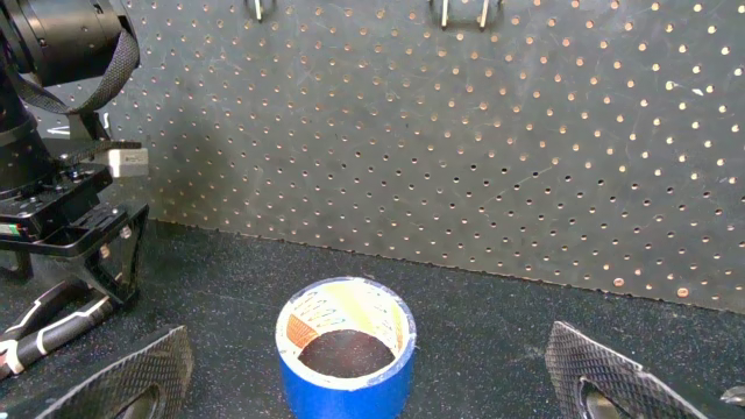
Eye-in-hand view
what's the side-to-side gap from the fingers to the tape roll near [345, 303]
The off-center distance of the tape roll near [345, 303] from the gripper centerline is 2 centimeters to the left.
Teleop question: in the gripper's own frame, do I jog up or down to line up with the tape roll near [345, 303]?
In the tool frame, the vertical direction toward the tape roll near [345, 303] is down.
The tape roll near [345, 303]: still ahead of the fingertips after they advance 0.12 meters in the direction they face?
Yes.
